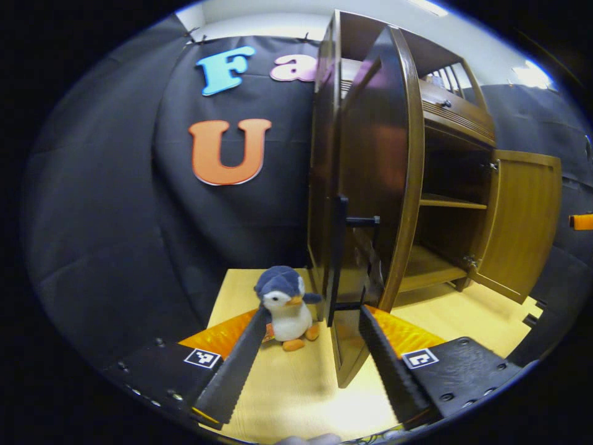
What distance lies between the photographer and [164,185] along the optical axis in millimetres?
615

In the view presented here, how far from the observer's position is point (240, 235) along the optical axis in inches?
29.77

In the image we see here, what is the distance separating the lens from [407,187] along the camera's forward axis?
9.9 cm

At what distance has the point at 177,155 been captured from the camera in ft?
1.969

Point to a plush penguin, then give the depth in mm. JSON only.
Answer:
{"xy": [286, 306], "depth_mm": 341}

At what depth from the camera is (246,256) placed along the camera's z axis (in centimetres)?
78.6

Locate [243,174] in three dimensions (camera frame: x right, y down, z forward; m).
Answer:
(-0.198, -0.200, 0.695)

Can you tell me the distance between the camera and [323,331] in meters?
0.413

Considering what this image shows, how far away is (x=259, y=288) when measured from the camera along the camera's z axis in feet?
1.137

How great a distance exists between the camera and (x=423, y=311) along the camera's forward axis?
17.64 inches

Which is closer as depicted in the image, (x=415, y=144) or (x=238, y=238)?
(x=415, y=144)

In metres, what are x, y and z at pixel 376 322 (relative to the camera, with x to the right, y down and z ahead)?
(0.049, 0.072, 0.103)

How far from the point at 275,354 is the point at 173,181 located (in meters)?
0.701

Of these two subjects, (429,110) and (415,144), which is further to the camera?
(429,110)

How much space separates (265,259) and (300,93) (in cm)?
80.0

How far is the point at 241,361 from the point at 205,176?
2.339 feet

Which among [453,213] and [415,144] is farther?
[453,213]

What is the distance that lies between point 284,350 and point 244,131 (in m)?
0.785
